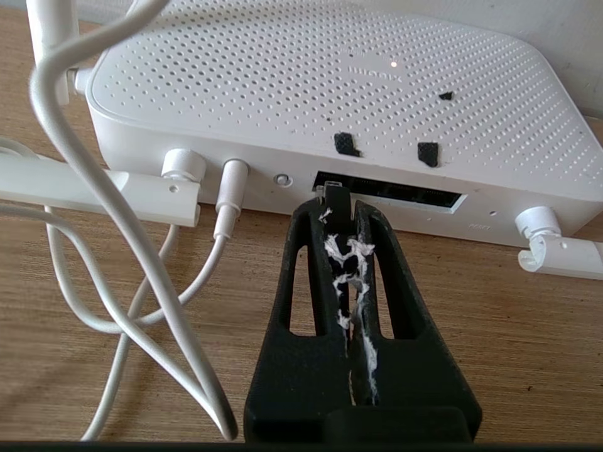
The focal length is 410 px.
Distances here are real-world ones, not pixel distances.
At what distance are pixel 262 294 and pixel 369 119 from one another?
76 mm

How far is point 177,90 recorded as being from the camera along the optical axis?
0.143m

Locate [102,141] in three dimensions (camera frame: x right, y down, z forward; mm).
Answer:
(-69, -29, 141)

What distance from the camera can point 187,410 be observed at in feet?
0.386

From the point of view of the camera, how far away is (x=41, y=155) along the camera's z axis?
0.535 feet

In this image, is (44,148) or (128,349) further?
(44,148)

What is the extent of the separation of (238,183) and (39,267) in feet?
0.235

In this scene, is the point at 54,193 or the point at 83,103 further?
the point at 83,103

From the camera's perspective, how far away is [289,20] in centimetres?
18.4

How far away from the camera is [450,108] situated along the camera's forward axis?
0.167 metres

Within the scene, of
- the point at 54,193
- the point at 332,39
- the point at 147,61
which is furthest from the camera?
the point at 332,39

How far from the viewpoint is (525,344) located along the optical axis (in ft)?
0.493

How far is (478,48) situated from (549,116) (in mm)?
51

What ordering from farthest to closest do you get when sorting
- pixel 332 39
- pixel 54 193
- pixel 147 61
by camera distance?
pixel 332 39 → pixel 147 61 → pixel 54 193

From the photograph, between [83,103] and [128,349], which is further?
[83,103]

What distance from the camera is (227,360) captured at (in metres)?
0.128

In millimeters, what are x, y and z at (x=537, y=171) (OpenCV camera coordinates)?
(91, -21, 155)

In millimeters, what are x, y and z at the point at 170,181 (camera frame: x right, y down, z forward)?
(-41, -14, 129)

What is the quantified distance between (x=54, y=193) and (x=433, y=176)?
0.123 metres

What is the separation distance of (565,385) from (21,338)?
181 millimetres

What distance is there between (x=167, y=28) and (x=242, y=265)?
0.099 m

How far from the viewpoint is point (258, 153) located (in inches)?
5.44

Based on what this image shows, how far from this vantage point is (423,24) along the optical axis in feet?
0.678
